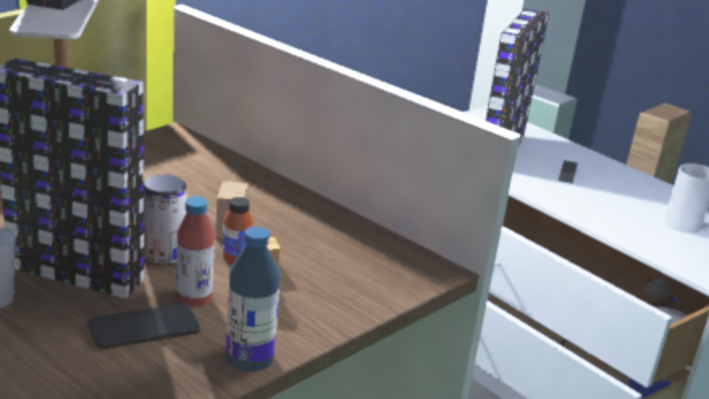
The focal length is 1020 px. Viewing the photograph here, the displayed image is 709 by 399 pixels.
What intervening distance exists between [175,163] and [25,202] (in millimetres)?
455

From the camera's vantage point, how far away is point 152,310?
136.9 cm

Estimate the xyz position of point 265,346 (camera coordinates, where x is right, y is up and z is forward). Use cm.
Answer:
(-11.0, -18.4, 127.5)

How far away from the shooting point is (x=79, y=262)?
1.401 metres

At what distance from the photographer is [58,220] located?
4.532 ft

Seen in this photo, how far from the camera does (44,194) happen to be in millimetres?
1370

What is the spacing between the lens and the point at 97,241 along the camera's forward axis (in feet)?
4.516

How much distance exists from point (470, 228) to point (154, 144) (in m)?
0.650

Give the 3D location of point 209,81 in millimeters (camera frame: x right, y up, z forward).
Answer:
(-267, 217, 1882)

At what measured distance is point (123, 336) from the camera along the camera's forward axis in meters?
1.307

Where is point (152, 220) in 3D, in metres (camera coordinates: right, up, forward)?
(-0.291, -0.029, 1.460)

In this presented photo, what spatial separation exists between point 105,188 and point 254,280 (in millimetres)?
262

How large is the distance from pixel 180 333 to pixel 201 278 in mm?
90

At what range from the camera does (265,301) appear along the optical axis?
1.242 metres

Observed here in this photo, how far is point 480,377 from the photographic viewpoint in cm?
230.6

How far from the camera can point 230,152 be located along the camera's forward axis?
6.165ft
